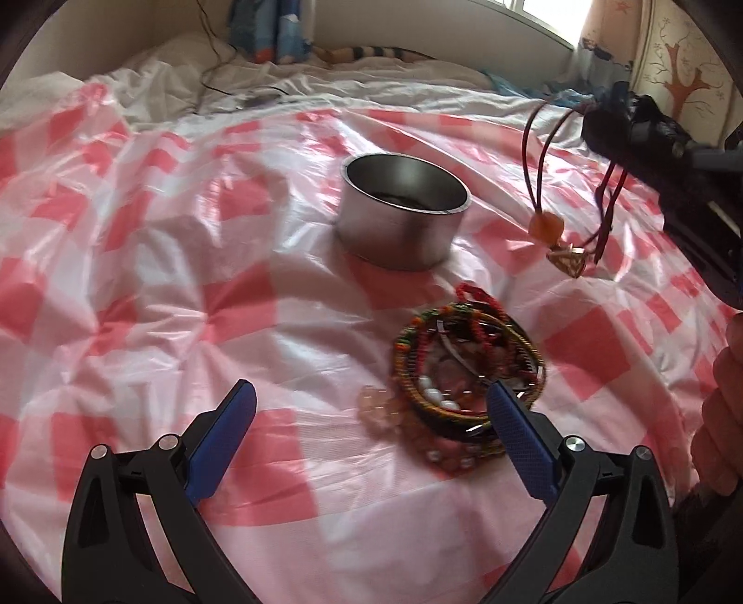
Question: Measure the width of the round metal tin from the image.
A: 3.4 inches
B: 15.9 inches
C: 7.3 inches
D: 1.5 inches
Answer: A

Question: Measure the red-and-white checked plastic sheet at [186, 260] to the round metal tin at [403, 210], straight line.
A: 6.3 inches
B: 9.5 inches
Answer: A

